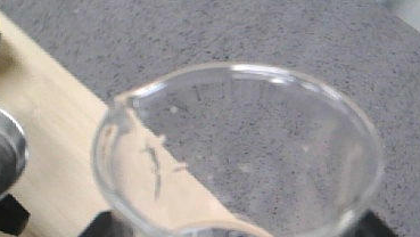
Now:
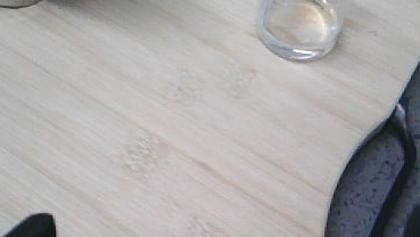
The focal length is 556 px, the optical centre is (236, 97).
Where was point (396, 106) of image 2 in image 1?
out of view
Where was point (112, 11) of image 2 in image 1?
out of view
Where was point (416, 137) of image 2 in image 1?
out of view
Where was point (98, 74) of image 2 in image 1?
out of view
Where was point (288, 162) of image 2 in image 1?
out of view
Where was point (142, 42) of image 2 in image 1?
out of view
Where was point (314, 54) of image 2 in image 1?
out of view
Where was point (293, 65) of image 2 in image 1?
out of view
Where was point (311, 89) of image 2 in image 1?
out of view
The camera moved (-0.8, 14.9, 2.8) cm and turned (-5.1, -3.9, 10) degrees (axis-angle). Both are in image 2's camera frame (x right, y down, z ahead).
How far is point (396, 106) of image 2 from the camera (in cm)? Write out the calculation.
Match in image 1: out of view, so can't triangulate
Estimated depth ≈ 28.2 cm
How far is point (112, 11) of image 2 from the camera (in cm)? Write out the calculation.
Match in image 1: out of view, so can't triangulate
Estimated depth ≈ 28.8 cm
